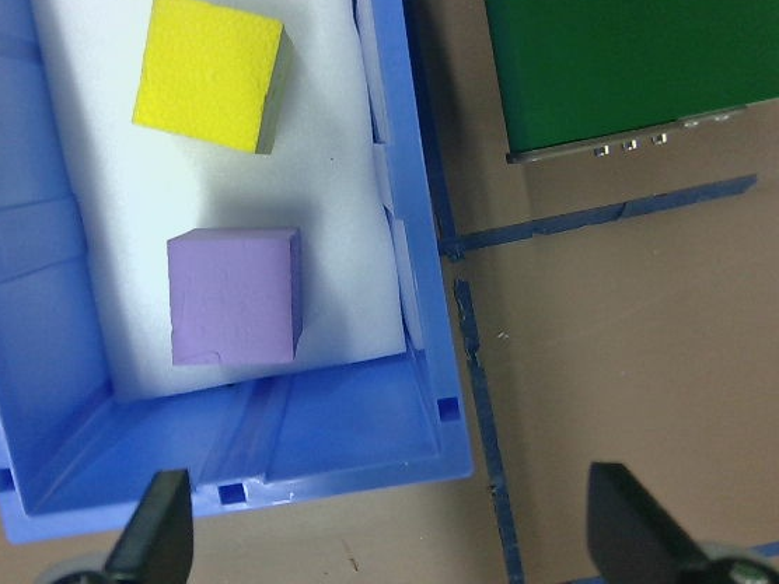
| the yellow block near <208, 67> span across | 5.9 cm |
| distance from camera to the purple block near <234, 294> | 30.4 cm |
